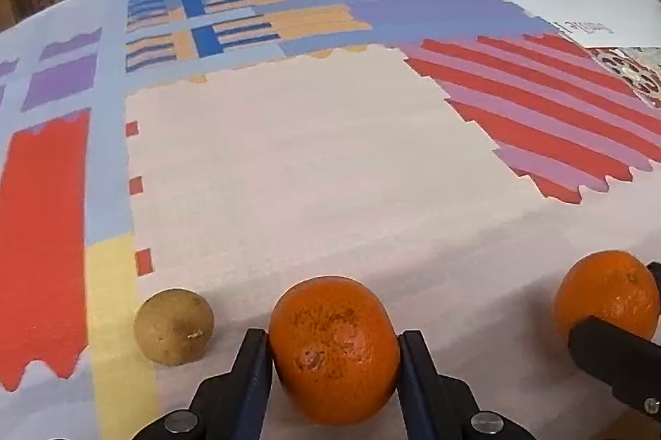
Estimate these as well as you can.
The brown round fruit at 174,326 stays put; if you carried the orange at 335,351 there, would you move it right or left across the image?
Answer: Left
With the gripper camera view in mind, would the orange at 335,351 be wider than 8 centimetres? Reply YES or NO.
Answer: NO
